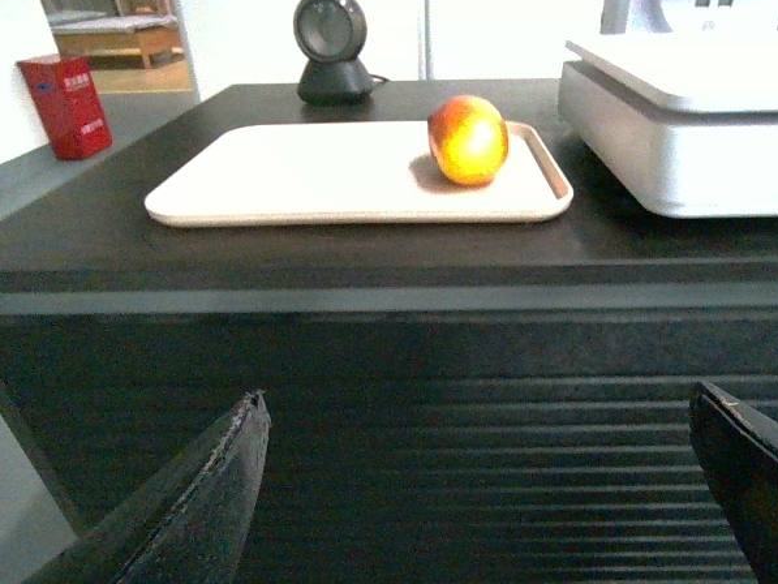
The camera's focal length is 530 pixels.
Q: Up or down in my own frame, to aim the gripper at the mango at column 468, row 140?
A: Down.
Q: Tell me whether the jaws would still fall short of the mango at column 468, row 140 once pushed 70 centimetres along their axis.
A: No.
